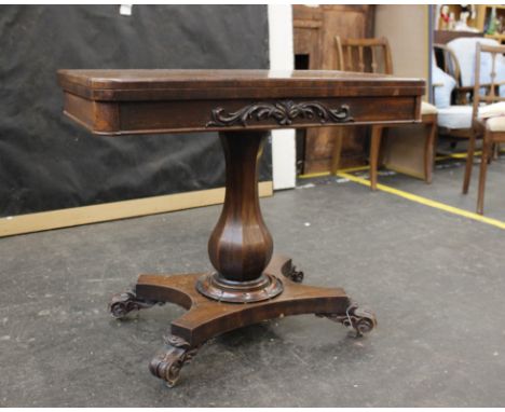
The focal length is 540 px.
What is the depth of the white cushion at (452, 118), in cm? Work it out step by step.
Edge pixels: (437, 117), (472, 117)
Actual size ≈ 25.2 cm
Size in pixels = 472 - 437 = 35 px
Distance from the camera = focal length × actual size / size in pixels = 540 × 25.2 / 35 = 388.8 cm
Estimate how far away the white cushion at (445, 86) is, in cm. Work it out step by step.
Edge pixels: (435, 64), (439, 108)
Actual size ≈ 34.0 cm
Size in pixels = √((439 - 435)² + (108 - 64)²) = 44 px
Distance from the camera = focal length × actual size / size in pixels = 540 × 34.0 / 44 = 417.3 cm
